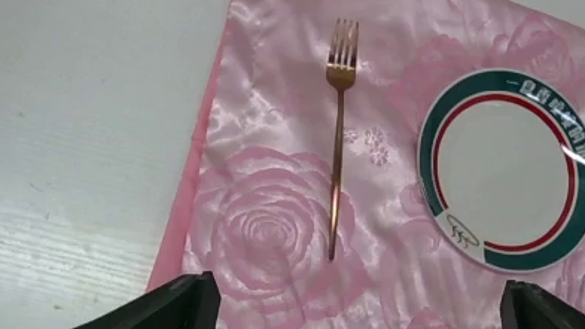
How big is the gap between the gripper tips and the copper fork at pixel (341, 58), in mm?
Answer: Around 417 mm.
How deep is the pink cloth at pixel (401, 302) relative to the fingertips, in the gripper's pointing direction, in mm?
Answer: Around 191 mm.
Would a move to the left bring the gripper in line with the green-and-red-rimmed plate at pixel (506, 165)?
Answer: No.
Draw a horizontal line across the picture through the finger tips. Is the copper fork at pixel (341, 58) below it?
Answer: No.
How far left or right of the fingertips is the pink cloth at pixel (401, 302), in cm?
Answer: 2.3 cm to the right.
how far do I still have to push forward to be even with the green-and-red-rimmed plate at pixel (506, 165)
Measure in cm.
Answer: Around 32.9 cm.
